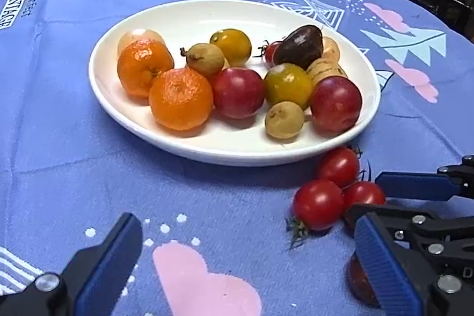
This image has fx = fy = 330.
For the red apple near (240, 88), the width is 0.037 meters.
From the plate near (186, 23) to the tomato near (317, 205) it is 0.249 meters.
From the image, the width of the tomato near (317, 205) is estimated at 0.031 meters.
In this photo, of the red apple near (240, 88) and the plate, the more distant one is the plate.
